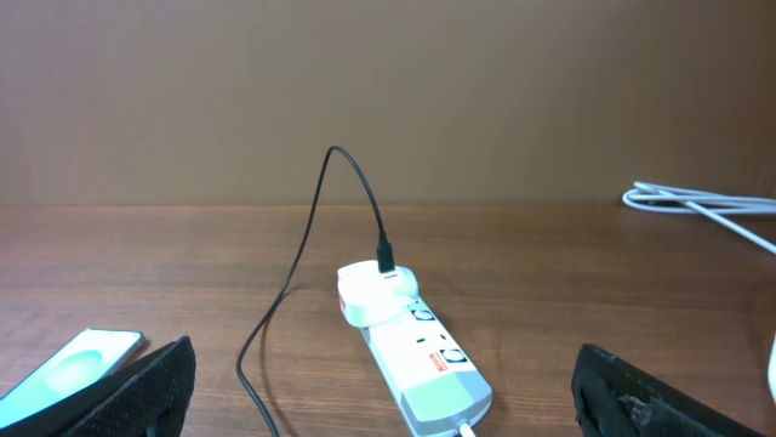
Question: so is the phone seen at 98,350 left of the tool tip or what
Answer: yes

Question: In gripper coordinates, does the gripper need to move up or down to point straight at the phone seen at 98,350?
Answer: down

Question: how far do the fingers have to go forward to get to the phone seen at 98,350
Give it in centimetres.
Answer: 20 cm

